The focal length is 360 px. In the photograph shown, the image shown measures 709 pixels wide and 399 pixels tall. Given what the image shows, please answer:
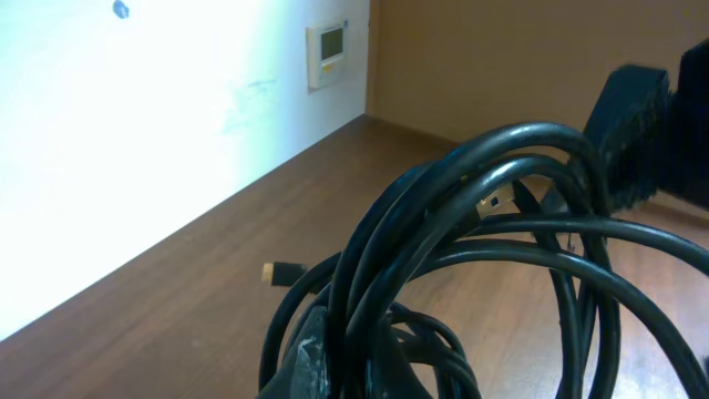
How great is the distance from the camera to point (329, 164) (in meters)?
0.788

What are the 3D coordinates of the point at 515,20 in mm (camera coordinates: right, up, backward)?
(320, 359, -711)

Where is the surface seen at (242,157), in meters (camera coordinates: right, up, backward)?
(-0.211, 0.079, -0.672)

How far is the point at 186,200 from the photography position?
0.600 meters

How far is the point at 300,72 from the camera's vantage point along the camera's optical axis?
72.6 centimetres

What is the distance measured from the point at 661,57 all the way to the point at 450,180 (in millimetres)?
780

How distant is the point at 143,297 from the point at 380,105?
718 mm

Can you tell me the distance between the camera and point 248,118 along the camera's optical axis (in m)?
0.653

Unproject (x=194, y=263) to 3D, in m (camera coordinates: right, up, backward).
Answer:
(-0.247, -0.096, -0.550)

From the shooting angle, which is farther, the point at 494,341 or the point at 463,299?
the point at 463,299

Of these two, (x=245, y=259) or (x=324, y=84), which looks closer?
(x=245, y=259)

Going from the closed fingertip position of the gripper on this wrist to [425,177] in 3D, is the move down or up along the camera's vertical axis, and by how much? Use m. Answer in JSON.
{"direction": "up", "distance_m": 0.039}

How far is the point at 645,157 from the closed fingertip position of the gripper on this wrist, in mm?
160

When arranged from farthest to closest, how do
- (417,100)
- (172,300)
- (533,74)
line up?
(417,100) → (533,74) → (172,300)

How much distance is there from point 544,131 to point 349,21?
0.801 m

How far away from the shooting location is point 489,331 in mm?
475

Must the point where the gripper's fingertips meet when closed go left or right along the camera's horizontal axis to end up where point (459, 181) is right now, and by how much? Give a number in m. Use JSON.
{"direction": "right", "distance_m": 0.026}

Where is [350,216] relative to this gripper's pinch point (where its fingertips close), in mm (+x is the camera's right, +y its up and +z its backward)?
(-7, 4, -557)

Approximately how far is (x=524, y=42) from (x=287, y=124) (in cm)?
51.0

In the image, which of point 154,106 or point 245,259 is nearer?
point 154,106

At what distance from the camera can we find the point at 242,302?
498 mm

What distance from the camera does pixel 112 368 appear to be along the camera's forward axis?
0.418 meters

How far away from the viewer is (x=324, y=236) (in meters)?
0.607

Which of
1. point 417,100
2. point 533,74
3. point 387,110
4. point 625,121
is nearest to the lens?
point 625,121

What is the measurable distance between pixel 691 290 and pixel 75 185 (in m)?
0.885

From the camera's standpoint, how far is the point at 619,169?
0.534 ft
